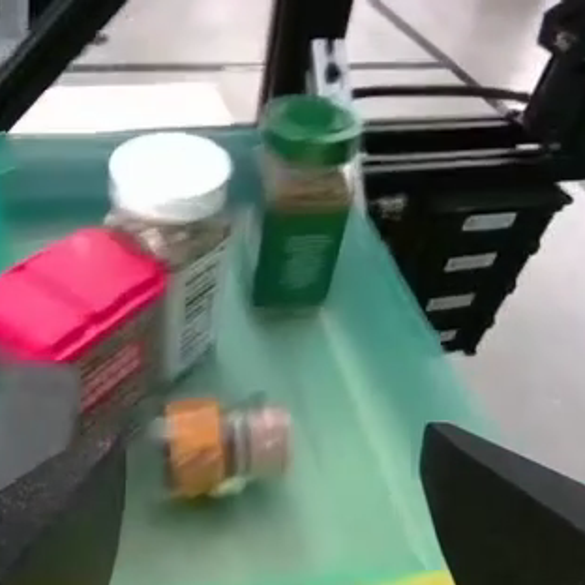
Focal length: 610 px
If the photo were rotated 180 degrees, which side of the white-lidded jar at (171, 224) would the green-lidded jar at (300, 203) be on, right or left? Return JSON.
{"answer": "left"}
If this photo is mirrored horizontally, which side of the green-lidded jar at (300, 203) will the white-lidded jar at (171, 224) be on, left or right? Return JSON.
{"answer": "right"}
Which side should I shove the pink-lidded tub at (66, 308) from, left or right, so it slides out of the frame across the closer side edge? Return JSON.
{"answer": "right"}
